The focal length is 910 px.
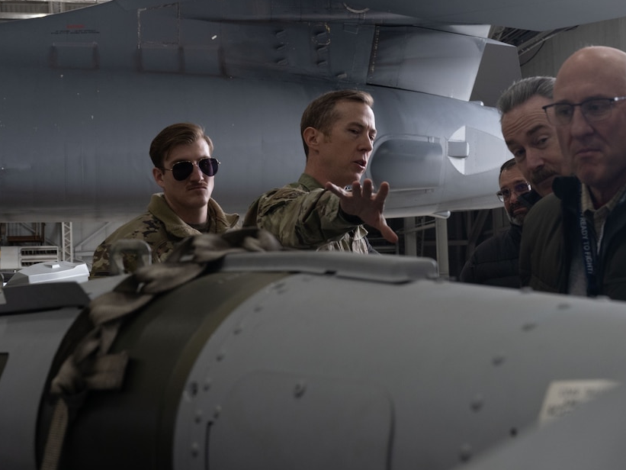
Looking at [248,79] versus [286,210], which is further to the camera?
[248,79]

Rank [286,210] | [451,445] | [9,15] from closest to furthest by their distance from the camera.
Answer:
1. [451,445]
2. [286,210]
3. [9,15]

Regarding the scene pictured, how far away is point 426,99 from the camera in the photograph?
656 centimetres

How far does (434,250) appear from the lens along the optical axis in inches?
765

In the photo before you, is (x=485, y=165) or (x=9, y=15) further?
(x=9, y=15)

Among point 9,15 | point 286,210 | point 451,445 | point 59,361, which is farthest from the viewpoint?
point 9,15

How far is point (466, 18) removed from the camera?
594cm

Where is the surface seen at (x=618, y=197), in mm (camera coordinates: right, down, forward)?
(684, -84, 2001)

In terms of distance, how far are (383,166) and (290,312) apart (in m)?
4.80

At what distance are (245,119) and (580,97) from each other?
4.33 meters

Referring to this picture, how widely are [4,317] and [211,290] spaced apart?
0.78 m

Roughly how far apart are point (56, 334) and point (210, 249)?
1.29 feet

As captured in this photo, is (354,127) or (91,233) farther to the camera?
(91,233)

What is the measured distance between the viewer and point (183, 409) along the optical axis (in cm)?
152

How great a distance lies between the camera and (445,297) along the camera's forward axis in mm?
1328

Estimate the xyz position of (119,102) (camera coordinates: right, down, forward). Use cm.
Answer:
(-129, -88, 617)

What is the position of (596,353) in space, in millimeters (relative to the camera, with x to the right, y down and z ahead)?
(326, 137, 1034)

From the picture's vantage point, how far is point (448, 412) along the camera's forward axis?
1.10 metres

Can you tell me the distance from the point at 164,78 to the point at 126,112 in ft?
1.20

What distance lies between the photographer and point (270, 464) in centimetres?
133

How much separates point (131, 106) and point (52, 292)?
4.29 metres

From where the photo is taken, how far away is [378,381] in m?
1.22

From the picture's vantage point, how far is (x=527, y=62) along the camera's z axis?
17533mm
